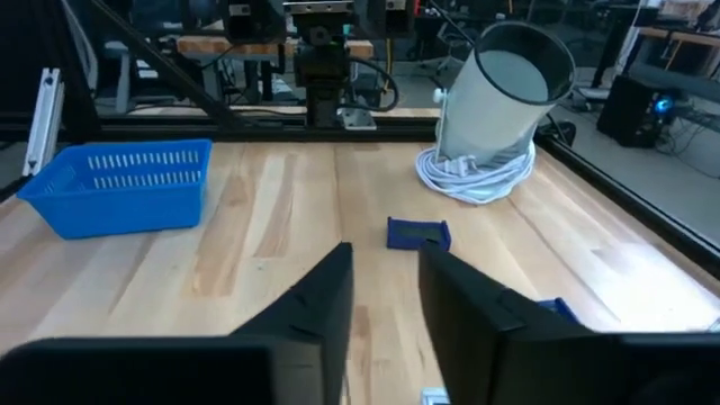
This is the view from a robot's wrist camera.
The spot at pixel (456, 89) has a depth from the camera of 416 mm.
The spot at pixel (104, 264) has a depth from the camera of 325 mm.
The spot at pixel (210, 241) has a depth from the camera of 362 mm.
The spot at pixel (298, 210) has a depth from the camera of 415 mm.
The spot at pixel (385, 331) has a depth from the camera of 279 mm.
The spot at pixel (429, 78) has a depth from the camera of 3953 mm.
